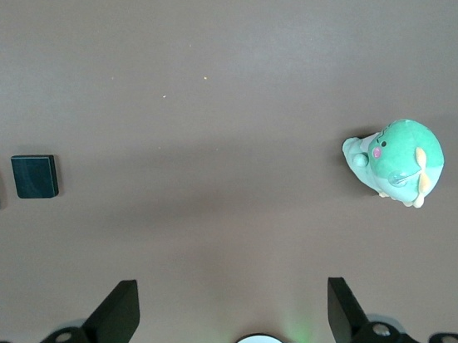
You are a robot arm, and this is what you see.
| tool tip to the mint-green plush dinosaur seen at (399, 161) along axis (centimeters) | 29.7 |
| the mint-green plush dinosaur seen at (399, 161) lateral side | right |
